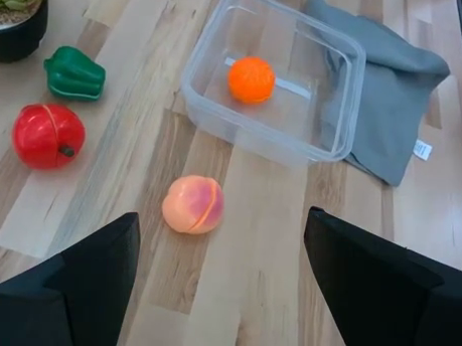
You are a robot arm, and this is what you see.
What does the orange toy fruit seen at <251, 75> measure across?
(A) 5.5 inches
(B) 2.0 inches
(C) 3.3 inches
(B)
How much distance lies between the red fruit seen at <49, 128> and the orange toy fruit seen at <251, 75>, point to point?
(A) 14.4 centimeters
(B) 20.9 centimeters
(B)
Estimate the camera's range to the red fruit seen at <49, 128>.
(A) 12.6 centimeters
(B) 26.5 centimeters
(B)
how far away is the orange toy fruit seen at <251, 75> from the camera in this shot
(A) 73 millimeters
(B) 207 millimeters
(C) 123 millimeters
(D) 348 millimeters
(D)
